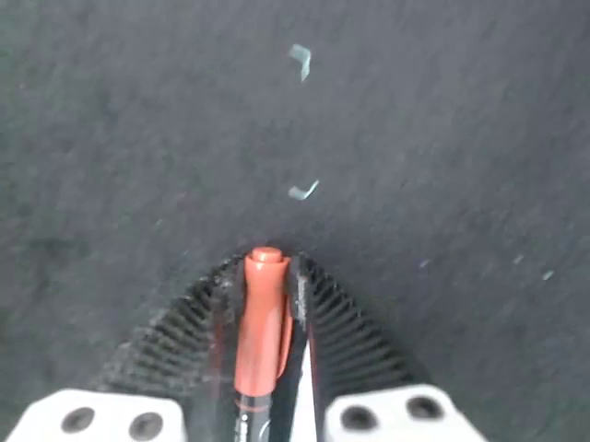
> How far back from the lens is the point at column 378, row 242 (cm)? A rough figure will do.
Depth: 12 centimeters.
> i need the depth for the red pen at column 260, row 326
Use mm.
That's 118 millimeters.
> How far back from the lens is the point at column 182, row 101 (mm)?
Its depth is about 109 millimeters.
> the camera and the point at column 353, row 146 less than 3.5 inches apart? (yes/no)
no
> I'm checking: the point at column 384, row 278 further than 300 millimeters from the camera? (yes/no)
no
